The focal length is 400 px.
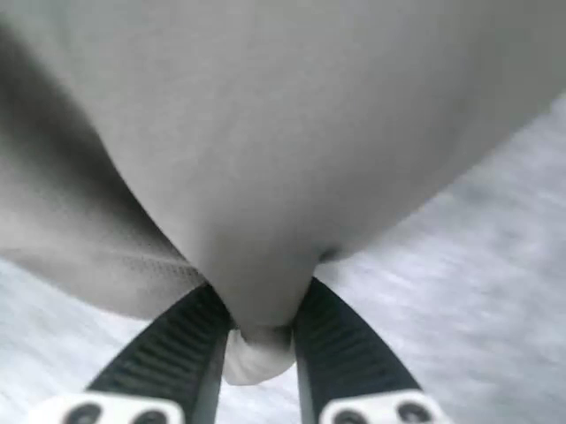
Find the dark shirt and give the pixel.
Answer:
[266, 159]

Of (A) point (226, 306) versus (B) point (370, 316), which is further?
(B) point (370, 316)

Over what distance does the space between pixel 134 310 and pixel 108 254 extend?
1.06 inches

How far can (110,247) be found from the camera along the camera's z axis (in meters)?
0.120

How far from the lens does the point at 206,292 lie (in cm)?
11.5

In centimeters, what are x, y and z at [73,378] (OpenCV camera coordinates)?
(-10.0, 7.6, 18.3)

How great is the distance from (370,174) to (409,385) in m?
0.051

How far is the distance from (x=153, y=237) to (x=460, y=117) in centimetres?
9.0

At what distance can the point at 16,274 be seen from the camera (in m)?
0.139

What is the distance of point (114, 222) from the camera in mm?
115

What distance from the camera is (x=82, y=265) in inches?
5.03

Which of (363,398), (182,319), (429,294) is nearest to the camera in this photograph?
(363,398)

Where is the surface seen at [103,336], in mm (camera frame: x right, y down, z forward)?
(-76, 50, 161)

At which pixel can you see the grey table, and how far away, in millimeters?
[495,266], 126 millimeters

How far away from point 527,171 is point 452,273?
40 mm

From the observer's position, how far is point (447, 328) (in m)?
0.148

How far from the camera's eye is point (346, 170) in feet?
0.341

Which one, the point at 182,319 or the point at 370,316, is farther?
the point at 370,316

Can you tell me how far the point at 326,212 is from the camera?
112mm
